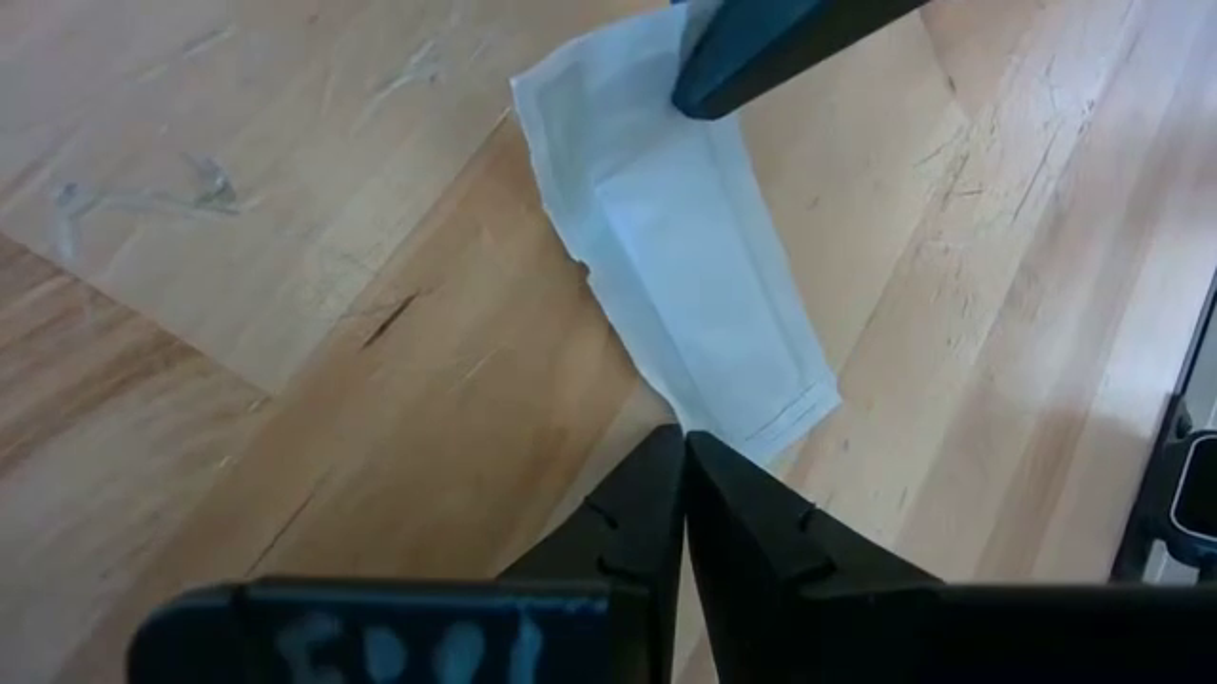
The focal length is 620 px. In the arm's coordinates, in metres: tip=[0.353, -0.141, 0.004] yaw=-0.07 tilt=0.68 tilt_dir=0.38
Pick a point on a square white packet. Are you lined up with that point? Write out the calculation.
Square white packet: pixel (653, 198)
Where the gripper would land, going straight down: (670, 455)
Gap right in the picture ~ -0.009 m
Gap up in the picture ~ 0.043 m
Picture right, in the arm's axes = (cos(yaw), sin(yaw)) = (cos(-0.07), sin(-0.07)) = (0.998, -0.070)
Picture up, in the arm's axes = (-sin(yaw), cos(yaw)) = (0.070, 0.998)
Move = gap right * picture right + gap up * picture up = -0.009 * (0.998, -0.070) + 0.043 * (0.070, 0.998) = (-0.006, 0.044) m
Goal = tip + move = (0.353, -0.141) + (-0.006, 0.044) = (0.347, -0.097) m
Distance to move = sqrt((-0.006)**2 + 0.044**2) = 0.044 m
Lined up (within 0.02 m)? 0.044 >= 0.02, so no
